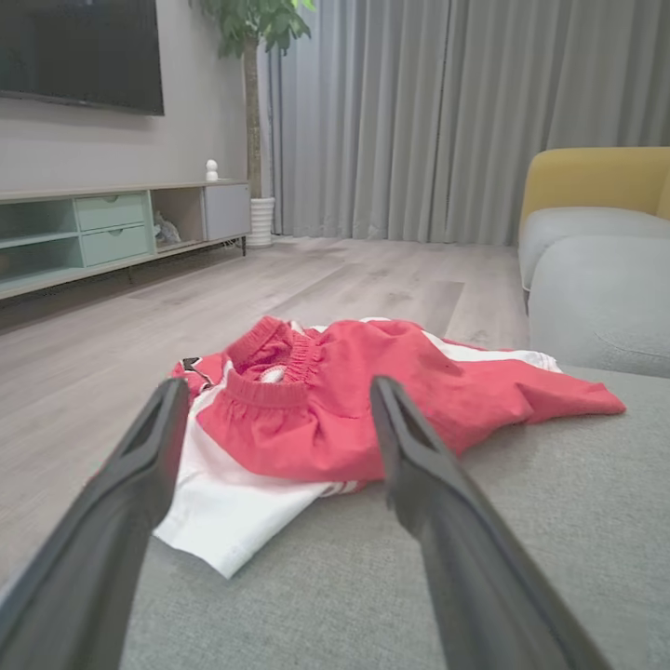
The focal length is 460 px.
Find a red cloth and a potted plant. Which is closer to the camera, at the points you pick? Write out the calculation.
Red cloth: pixel (291, 426), depth ~ 29.7 cm
Potted plant: pixel (266, 24), depth ~ 294.5 cm
Comparison: 29.7 < 294.5
Closer to the camera: red cloth
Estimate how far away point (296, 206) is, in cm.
403.8
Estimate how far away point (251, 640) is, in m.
0.206
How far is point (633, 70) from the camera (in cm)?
283.1
